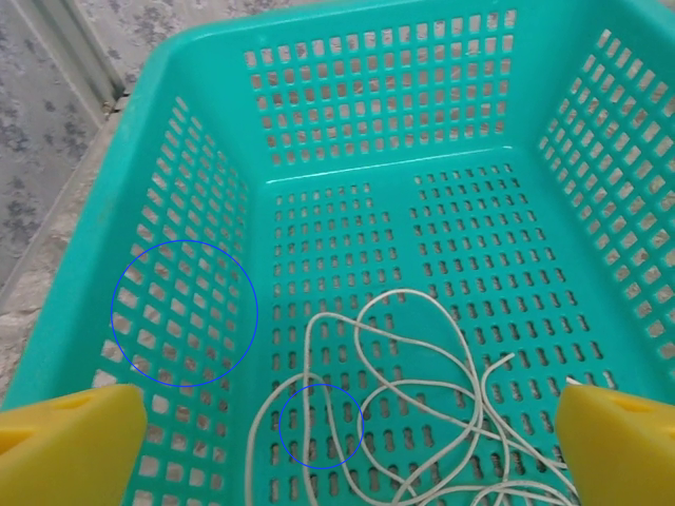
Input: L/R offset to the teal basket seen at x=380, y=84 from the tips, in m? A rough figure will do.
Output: Right by 0.02 m
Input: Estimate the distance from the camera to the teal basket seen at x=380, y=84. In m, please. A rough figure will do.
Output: 0.26 m
